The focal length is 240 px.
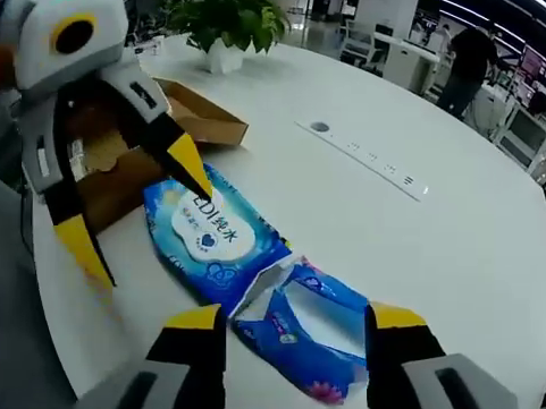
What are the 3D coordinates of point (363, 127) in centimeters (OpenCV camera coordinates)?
(20.4, -17.7, 49.7)

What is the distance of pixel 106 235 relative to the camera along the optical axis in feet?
0.914

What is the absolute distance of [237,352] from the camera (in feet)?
0.663

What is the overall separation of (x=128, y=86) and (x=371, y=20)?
574.5 centimetres

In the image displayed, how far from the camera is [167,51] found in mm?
985

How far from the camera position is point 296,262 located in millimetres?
225

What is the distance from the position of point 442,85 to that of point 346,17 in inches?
144.60

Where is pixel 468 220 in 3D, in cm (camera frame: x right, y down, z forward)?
(35.3, 3.0, 32.8)

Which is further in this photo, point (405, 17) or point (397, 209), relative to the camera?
point (405, 17)

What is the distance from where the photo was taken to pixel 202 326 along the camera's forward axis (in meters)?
0.089

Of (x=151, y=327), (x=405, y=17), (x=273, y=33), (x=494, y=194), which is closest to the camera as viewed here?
(x=151, y=327)

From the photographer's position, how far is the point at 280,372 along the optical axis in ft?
0.623

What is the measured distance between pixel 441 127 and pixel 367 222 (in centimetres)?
52.5

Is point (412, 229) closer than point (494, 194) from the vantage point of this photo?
Yes

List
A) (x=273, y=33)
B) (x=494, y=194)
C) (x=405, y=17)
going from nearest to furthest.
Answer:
1. (x=494, y=194)
2. (x=273, y=33)
3. (x=405, y=17)

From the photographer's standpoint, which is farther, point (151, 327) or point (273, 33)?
point (273, 33)

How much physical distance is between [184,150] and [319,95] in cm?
56.0

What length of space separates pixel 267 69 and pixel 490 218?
0.784m

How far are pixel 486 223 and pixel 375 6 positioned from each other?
220.32 inches

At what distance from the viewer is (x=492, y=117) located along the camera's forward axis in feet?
5.351

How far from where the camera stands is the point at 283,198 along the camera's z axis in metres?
0.340

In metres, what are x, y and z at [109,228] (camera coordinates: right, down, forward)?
(-0.237, 0.034, 0.286)

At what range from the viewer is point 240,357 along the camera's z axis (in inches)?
7.83
